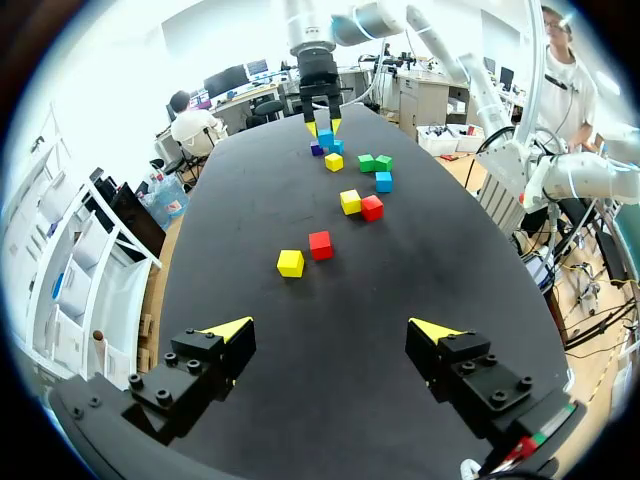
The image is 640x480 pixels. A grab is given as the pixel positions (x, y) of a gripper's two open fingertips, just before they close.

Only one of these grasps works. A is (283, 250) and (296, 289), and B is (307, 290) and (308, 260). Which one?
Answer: A

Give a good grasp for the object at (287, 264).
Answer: [[276, 268], [310, 267]]

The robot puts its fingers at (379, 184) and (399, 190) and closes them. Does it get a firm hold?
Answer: No

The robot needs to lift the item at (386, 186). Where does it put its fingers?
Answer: [[371, 185], [395, 186]]

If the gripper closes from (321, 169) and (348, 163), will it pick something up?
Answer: Yes

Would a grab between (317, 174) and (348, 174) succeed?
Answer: No

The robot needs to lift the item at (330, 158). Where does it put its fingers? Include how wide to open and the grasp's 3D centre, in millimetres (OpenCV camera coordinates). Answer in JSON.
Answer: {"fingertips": [[322, 162], [346, 169]], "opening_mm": 71, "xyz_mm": [10, -188, 478]}

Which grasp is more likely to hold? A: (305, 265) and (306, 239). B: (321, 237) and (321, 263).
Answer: B

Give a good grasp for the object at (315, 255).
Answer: [[305, 252], [337, 245]]

